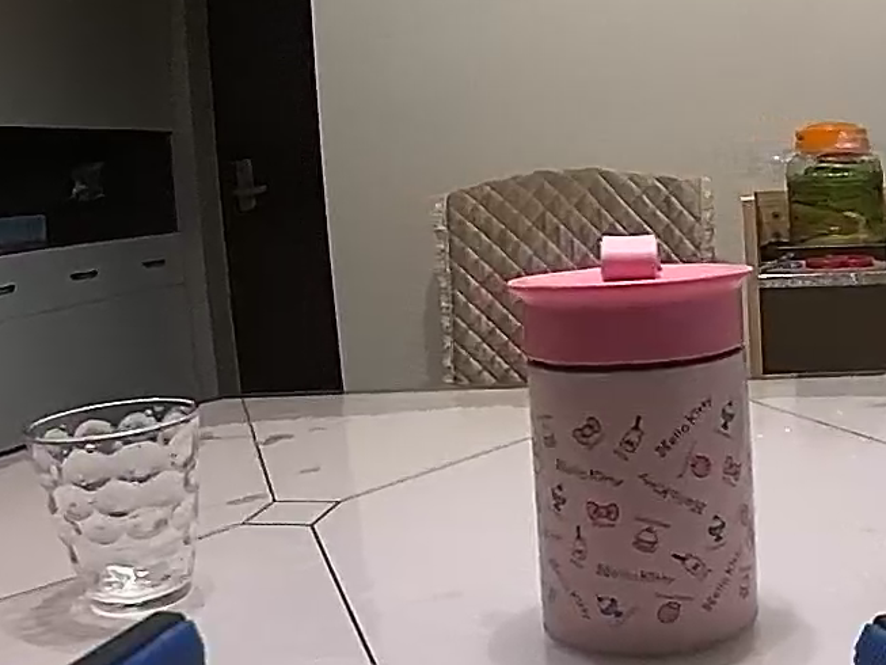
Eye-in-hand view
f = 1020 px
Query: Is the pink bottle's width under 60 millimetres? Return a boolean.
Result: false
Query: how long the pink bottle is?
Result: 149 millimetres
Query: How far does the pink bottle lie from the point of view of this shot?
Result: 341 millimetres
